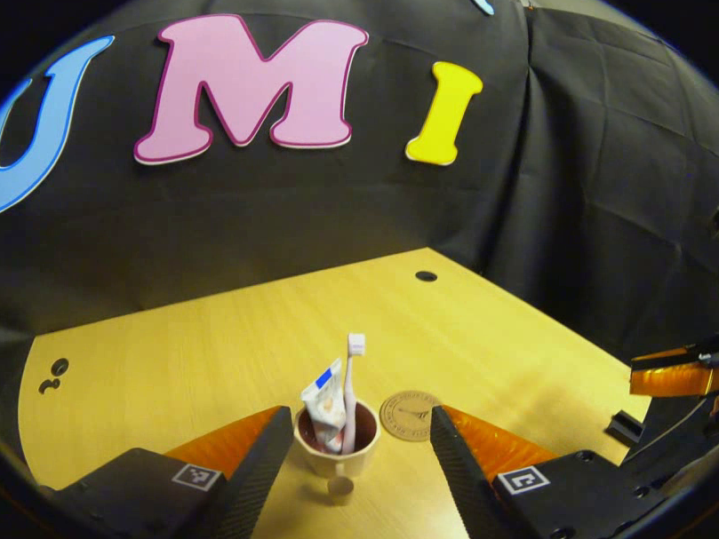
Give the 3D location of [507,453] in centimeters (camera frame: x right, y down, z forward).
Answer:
(5.8, 8.0, 7.7)

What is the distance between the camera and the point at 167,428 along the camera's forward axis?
0.817 ft

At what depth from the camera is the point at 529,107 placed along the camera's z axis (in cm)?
65.0

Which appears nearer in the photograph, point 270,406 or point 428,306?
point 270,406

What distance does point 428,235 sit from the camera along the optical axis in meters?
0.746

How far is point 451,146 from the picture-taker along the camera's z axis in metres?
0.618

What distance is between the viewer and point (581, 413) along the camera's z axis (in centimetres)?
29.0

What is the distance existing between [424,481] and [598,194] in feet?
3.035

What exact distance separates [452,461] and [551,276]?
3.045ft

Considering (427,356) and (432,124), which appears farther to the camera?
(432,124)

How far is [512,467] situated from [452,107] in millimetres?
728

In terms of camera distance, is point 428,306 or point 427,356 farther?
point 428,306

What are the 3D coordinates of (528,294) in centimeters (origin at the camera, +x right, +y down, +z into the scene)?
(59.6, 9.1, 87.8)

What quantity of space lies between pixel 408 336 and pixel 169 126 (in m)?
0.550

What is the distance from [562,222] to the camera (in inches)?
28.91

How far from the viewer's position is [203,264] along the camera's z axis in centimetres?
47.1

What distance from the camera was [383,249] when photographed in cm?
69.1

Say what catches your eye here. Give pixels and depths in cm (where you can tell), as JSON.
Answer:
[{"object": "coaster", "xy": [410, 415], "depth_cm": 31.9}, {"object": "toothpaste", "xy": [325, 404]}, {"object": "desktop", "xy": [509, 351], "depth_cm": 43.5}, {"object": "cup", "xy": [338, 449], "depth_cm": 20.0}]
